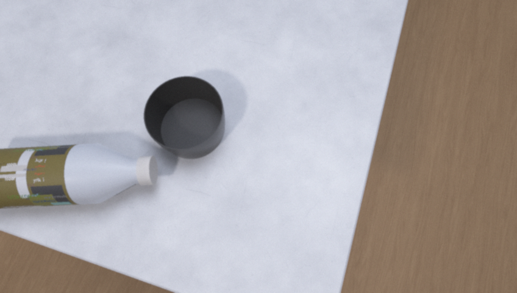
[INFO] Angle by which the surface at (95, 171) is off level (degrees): 28°
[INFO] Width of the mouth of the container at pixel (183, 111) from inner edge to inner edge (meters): 0.08 m
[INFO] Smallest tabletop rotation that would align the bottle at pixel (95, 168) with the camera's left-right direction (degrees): 3°
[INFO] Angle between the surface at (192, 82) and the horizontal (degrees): 87°
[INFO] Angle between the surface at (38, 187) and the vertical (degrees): 55°
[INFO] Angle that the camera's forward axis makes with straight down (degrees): 18°
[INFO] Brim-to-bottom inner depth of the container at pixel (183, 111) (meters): 0.04 m
